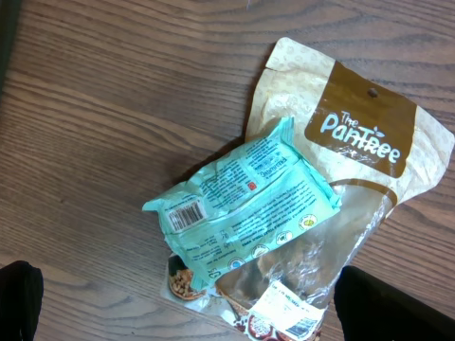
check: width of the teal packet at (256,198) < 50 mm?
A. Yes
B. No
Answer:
B
